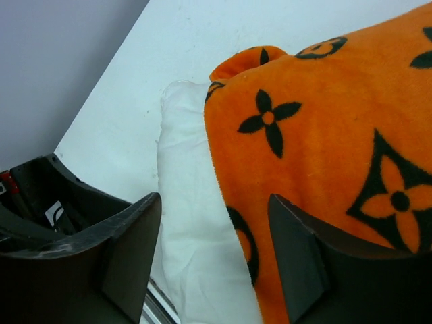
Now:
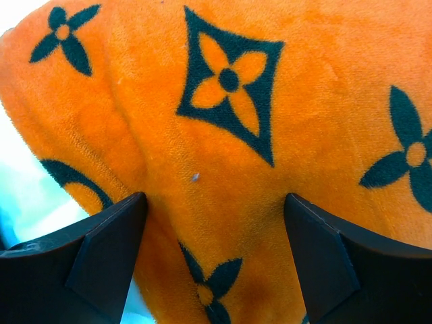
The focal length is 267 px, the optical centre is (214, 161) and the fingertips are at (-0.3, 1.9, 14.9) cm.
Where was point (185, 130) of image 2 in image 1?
[349, 227]
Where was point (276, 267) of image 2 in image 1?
out of view
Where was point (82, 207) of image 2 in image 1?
[242, 249]
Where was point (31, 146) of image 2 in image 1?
[223, 193]
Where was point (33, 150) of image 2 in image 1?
[224, 196]
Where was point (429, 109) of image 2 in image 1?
out of view
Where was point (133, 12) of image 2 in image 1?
[329, 121]
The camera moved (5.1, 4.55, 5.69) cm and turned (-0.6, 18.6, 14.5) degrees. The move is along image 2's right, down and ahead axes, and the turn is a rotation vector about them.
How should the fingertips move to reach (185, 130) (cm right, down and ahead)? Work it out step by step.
In image 1: (349, 227)
Lens distortion: small
With the camera's turn undone = (349, 227) rotated by (0.6, -18.6, -14.5) degrees = (263, 195)
Disparity in x = 263 − 185 = 78 px
Pixels from centre = 263 − 214 = 49 px
Depth = (focal length × move right − pixels from centre × move ahead) ÷ disparity = (267 × 5.1 − 49 × 5.69) ÷ 78 = (1361.7 − 278.81) ÷ 78 = 1082.89 ÷ 78 = 13.9 cm
Right of the camera = (x − centre x) × depth ÷ focal length = (185 − 214) × 13.9 ÷ 267 = -1.5 cm
Down from the camera = (y − centre y) × depth ÷ focal length = (130 − 161) × 13.9 ÷ 267 = -1.6 cm
From the fingertips = (right, down, depth) − fingertips = (-1.5, -1.6, 13.9) − (-0.3, 1.9, 14.9) = (-1.2, -3.5, -1.0) cm
Between the fingers? no
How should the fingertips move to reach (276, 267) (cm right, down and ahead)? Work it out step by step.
In image 1: out of view, so can't triangulate
Depth ≈ 14.7 cm
Right of the camera = (x − centre x) × depth ÷ focal length = (276 − 214) × 14.7 ÷ 267 = 3.4 cm
Down from the camera = (y − centre y) × depth ÷ focal length = (267 − 161) × 14.7 ÷ 267 = 5.8 cm
From the fingertips = (right, down, depth) − fingertips = (3.4, 5.8, 14.7) − (-0.3, 1.9, 14.9) = (3.7, 3.9, -0.2) cm
Between the fingers? no
